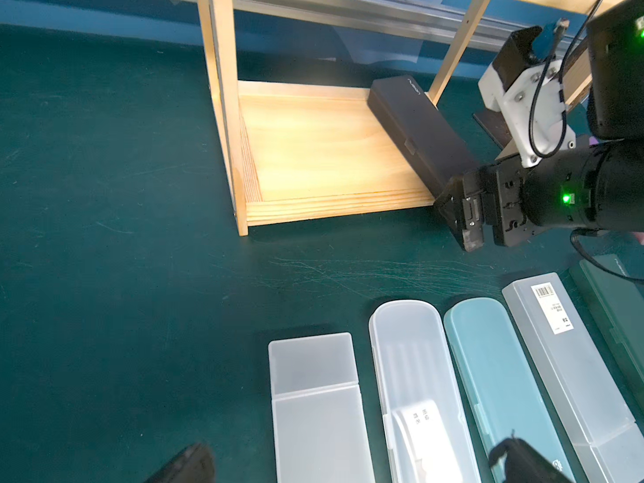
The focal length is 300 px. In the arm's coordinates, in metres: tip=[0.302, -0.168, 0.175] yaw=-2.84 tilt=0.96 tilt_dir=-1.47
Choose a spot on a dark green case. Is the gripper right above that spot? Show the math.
Dark green case: at (636, 338)
Spot straight below the gripper: (303, 435)
Gap right in the picture ≈ 0.393 m
Gap up in the picture ≈ 0.096 m
Picture right, in the arm's axes = (cos(yaw), sin(yaw)) = (cos(-2.84), sin(-2.84)) = (-0.955, -0.297)
Picture up, in the arm's axes = (-sin(yaw), cos(yaw)) = (0.297, -0.955)
Move = gap right * picture right + gap up * picture up = 0.393 * (-0.955, -0.297) + 0.096 * (0.297, -0.955) = (-0.347, -0.208) m
Goal = tip + move = (0.302, -0.168) + (-0.347, -0.208) = (-0.045, -0.376) m
Length of the move = sqrt((-0.347)^2 + (-0.208)^2) = 0.405 m
Lined up (within 0.02 m)? 0.405 >= 0.02, so no
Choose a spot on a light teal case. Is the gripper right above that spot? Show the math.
Light teal case: at (498, 385)
Spot straight below the gripper: (303, 435)
Gap right in the picture ≈ 0.187 m
Gap up in the picture ≈ 0.039 m
Picture right, in the arm's axes = (cos(yaw), sin(yaw)) = (cos(-2.84), sin(-2.84)) = (-0.955, -0.297)
Picture up, in the arm's axes = (-sin(yaw), cos(yaw)) = (0.297, -0.955)
Move = gap right * picture right + gap up * picture up = 0.187 * (-0.955, -0.297) + 0.039 * (0.297, -0.955) = (-0.167, -0.093) m
Goal = tip + move = (0.302, -0.168) + (-0.167, -0.093) = (0.135, -0.261) m
Length of the move = sqrt((-0.167)^2 + (-0.093)^2) = 0.191 m
Lined up (within 0.02 m)? 0.191 >= 0.02, so no
